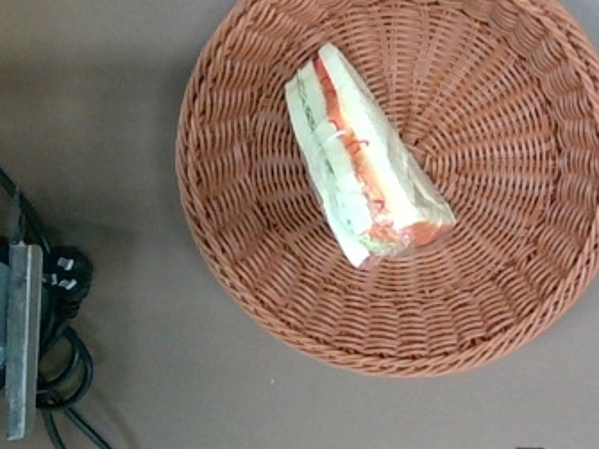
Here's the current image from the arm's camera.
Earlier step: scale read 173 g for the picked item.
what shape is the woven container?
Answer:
It's round, with a curved rim.
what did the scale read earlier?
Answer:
173 g
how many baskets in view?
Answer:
just one
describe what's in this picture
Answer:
A wrapped sandwich lies in a brown wicker basket on a grey surface, with black cables and a plug next to a grey metal-looking piece at the left edge.
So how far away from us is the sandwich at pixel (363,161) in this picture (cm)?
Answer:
40.3cm
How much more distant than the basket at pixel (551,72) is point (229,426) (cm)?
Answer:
17.3cm
